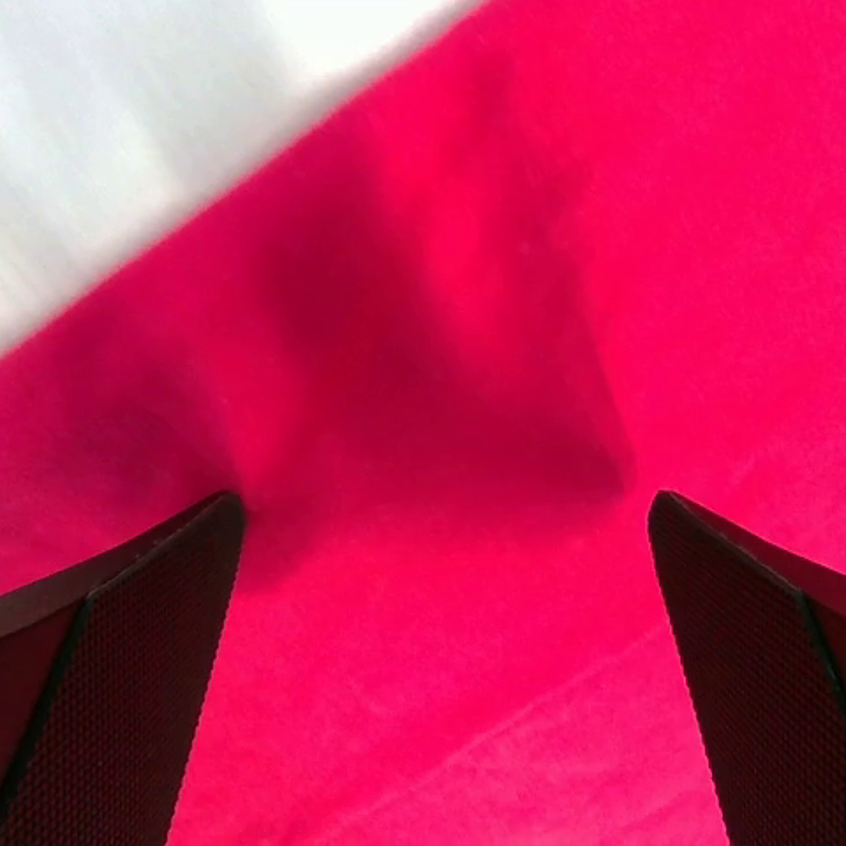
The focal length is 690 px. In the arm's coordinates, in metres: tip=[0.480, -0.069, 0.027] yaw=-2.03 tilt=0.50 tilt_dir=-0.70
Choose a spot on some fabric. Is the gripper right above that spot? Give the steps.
Fabric: at (621, 251)
Where the gripper would land: (440, 497)
Error right in the picture ~ 0.037 m
Error up in the picture ~ 0.054 m
Picture right, in the arm's axes = (cos(yaw), sin(yaw)) = (cos(-2.03), sin(-2.03)) = (-0.443, -0.896)
Picture up, in the arm's axes = (-sin(yaw), cos(yaw)) = (0.896, -0.443)
Move = error right * picture right + error up * picture up = 0.037 * (-0.443, -0.896) + 0.054 * (0.896, -0.443) = (0.032, -0.057) m
Target = tip + move = (0.480, -0.069) + (0.032, -0.057) = (0.512, -0.126) m
Distance to move = sqrt(0.032**2 + (-0.057)**2) = 0.065 m
Lined up (within 0.02 m)? 0.065 >= 0.02, so no
